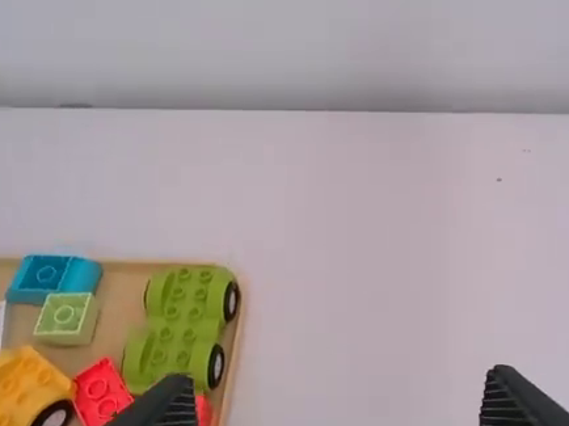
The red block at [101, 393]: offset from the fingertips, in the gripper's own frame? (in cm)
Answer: The gripper should go 15.2 cm to the left, 17.6 cm down and 17.2 cm forward.
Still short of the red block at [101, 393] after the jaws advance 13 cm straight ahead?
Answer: yes
